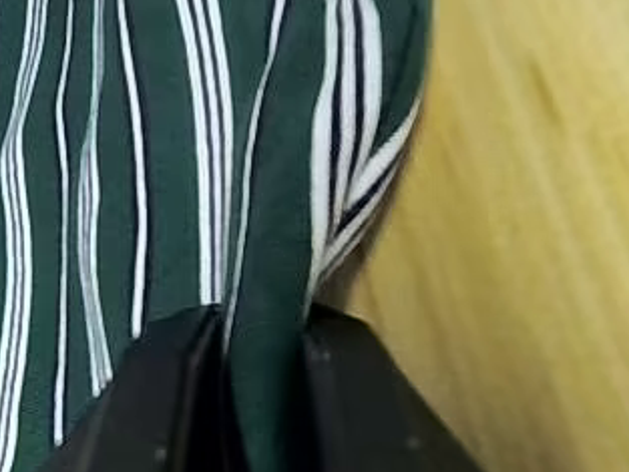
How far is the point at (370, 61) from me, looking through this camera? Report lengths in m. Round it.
It's 0.09 meters away.

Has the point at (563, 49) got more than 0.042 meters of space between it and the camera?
Yes

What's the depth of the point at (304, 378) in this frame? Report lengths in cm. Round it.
About 7 centimeters.

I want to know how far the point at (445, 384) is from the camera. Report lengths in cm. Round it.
About 9 centimeters from the camera.

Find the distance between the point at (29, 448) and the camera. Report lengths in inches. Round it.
It's 5 inches away.

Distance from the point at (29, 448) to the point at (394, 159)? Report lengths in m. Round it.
The distance is about 0.10 meters.

